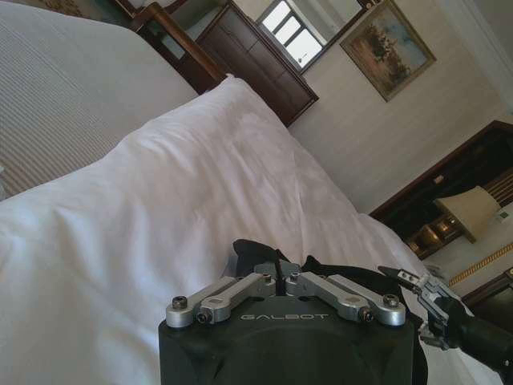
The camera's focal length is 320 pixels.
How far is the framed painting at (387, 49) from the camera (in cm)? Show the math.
Actual size ≈ 80.4 cm
Opposite edges: (363, 19), (413, 80)
Size in pixels = √((413 − 363)² + (80 − 19)²) = 79 px
Distance from the camera = focal length × actual size ÷ size in pixels = 320 × 80.4 ÷ 79 = 325.7 cm
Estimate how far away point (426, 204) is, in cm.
359.2
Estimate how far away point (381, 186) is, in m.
3.735
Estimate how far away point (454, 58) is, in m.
3.170
